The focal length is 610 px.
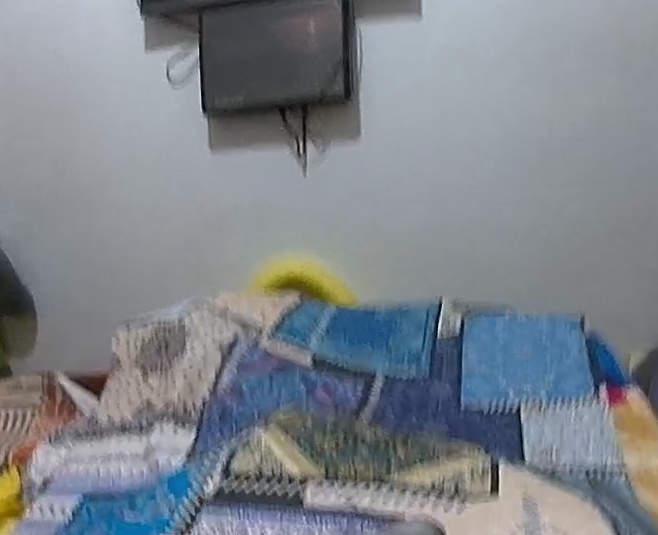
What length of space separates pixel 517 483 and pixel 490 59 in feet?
4.186

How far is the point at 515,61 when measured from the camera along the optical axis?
4.869ft

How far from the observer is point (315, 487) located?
487 mm

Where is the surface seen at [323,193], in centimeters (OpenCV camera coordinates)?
(-1.8, -19.8, 164.4)

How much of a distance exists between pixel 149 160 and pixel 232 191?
270mm

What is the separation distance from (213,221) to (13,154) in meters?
0.735

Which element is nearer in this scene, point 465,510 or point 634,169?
point 465,510

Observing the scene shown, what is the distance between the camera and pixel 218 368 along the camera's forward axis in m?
0.802

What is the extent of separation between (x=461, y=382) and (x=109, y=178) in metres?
1.288

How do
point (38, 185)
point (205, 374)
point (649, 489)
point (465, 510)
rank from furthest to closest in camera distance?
point (38, 185), point (205, 374), point (649, 489), point (465, 510)

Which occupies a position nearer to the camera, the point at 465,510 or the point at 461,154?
the point at 465,510

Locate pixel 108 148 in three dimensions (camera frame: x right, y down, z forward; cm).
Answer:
(-65.1, -36.5, 170.3)

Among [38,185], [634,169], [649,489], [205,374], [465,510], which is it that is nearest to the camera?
[465,510]

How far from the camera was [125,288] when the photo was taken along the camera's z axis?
1.792 meters

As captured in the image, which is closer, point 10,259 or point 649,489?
point 649,489

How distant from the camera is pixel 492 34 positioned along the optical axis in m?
1.479

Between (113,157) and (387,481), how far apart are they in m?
1.489

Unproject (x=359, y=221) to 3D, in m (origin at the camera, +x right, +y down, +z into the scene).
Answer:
(0.079, -0.124, 1.646)

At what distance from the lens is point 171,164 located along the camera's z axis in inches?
66.47

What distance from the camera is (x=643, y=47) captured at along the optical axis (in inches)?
55.60

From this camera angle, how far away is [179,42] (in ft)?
5.279

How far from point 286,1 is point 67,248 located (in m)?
0.962

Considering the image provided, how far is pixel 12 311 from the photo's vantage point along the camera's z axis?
180.1 cm
